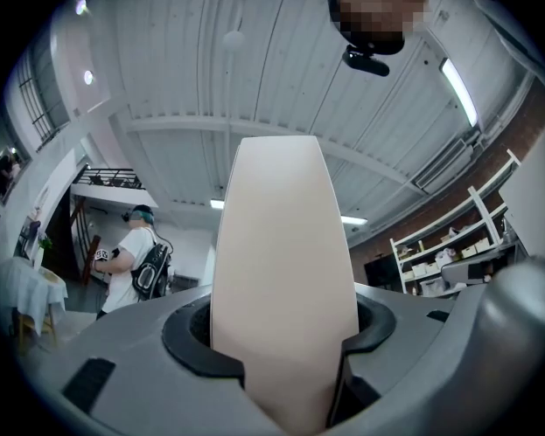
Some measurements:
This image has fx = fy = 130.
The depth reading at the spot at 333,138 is 1.5 m.
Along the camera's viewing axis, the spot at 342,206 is 2.9 m out.
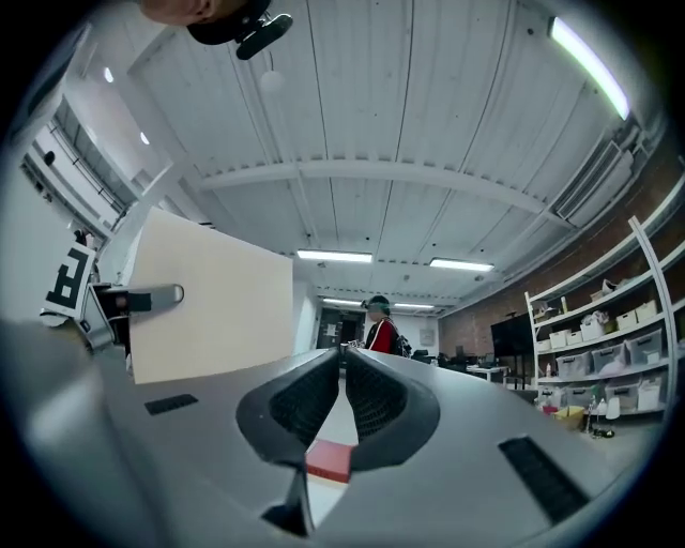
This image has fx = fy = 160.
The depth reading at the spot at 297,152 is 1.5 m.
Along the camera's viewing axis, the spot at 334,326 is 4.8 m out.
